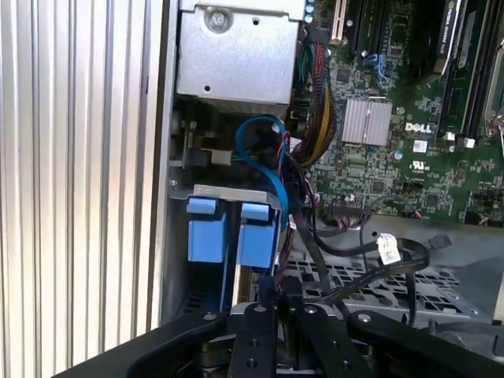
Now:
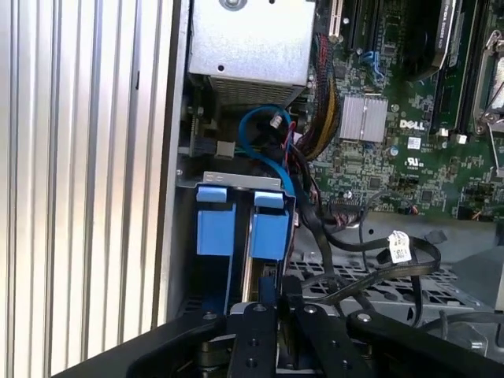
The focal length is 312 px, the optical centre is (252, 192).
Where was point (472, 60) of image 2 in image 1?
[484, 60]
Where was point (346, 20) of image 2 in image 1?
[349, 23]
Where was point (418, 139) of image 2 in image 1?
[424, 142]
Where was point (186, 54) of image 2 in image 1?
[174, 76]
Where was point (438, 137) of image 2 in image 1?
[445, 140]
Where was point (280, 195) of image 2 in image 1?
[266, 207]
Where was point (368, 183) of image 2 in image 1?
[371, 186]
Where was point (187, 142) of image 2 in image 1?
[180, 156]
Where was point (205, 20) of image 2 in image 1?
[192, 43]
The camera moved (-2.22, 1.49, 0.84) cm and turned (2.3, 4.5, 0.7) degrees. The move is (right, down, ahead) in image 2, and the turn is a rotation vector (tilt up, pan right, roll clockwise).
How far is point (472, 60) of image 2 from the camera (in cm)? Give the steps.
Match in image 1: (484, 60)
Lens distortion: small
With the camera's turn undone = (484, 60) rotated by (-2.3, -4.5, -0.7) degrees = (443, 78)
Shift in x = 443 - 472 = -29 px
Pixels from centre = 443 - 252 = 191 px
Depth = (focal length × move right - pixels from centre × move ahead) / shift = (312 × (-2.22) - 191 × 0.84) / (-29) = (-692.64 - 160.44) / (-29) = -853.08 / (-29) = 29.4 cm
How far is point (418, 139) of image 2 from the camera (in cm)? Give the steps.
Match in image 1: (424, 142)
Lens distortion: small
With the camera's turn undone = (424, 142) rotated by (-2.3, -4.5, -0.7) degrees = (392, 155)
Shift in x = 392 - 418 = -26 px
Pixels from centre = 392 - 252 = 140 px
Depth = (focal length × move right - pixels from centre × move ahead) / shift = (312 × (-2.22) - 140 × 0.84) / (-26) = (-692.64 - 117.6) / (-26) = -810.24 / (-26) = 31.2 cm
